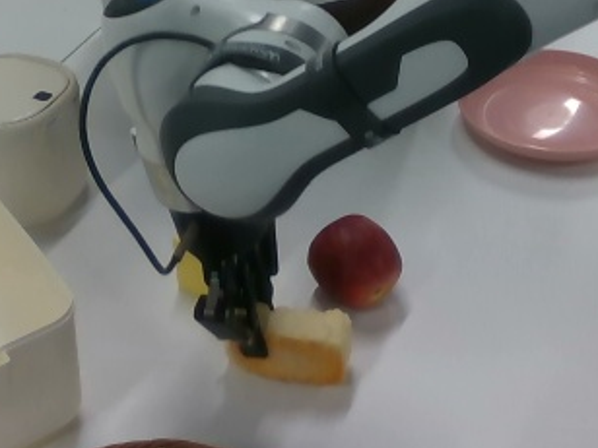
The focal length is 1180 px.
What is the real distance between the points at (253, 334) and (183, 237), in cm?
11.9
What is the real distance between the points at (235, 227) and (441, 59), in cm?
29.8
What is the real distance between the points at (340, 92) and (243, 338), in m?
0.336
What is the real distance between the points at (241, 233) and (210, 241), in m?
0.025
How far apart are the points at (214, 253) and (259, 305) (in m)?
0.120
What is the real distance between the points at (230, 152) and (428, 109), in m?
0.125
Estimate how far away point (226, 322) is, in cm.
92.6
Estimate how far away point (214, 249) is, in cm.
92.2
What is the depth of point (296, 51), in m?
0.786
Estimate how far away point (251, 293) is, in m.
0.960
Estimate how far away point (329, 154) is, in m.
0.719
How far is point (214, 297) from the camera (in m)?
0.932
